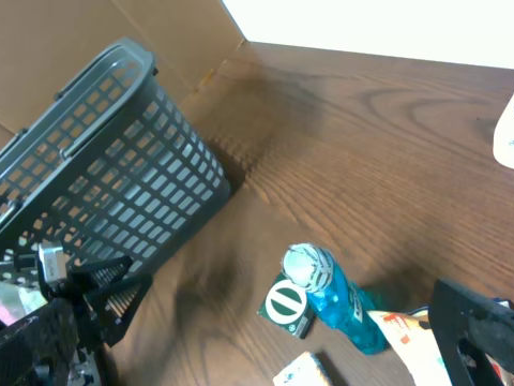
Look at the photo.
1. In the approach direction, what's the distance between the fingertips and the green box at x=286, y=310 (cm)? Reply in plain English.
The forward distance from the fingertips along the gripper's axis to the green box at x=286, y=310 is 26.2 centimetres.
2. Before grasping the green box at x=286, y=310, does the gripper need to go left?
no
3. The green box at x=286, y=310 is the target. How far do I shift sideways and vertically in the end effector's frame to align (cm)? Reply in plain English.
Aligning the claw with the green box at x=286, y=310 in the gripper's frame takes 5.4 centimetres right and 24.4 centimetres down.
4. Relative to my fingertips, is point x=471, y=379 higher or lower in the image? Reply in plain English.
In the image, point x=471, y=379 appears lower than the fingertips.
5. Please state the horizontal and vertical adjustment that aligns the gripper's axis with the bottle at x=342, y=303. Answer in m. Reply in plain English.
The in-plane displacement from the gripper axis to the bottle at x=342, y=303 amounts to 0.085 metres right and 0.141 metres down.
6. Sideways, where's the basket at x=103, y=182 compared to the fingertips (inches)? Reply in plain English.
The lateral offset of the basket at x=103, y=182 from the gripper fingertips is 7.9 inches left.
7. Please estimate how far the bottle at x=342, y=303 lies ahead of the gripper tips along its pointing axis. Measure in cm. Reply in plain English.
To be level with the bottle at x=342, y=303, the gripper must still advance 16.0 centimetres.
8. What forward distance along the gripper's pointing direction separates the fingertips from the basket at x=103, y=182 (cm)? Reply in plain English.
Looking down the gripper's axis, the fingertips are behind the basket at x=103, y=182 by 38.1 centimetres.
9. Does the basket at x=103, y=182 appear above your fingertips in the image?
Yes.
